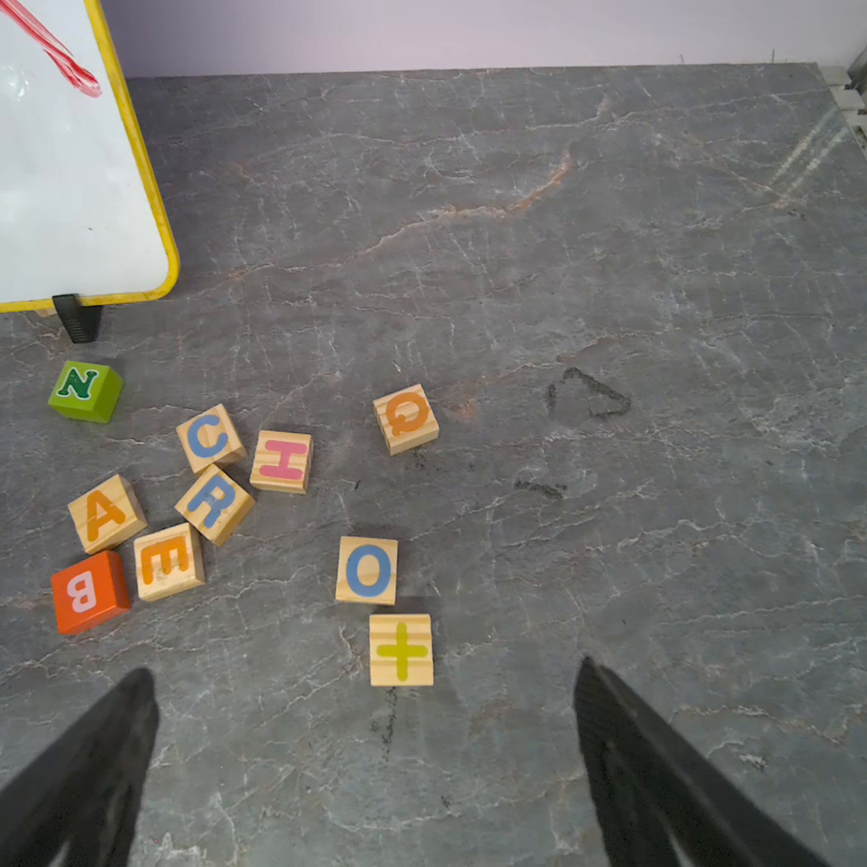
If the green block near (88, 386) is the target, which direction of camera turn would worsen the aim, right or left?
right
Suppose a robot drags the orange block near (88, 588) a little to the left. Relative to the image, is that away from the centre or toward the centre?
away from the centre
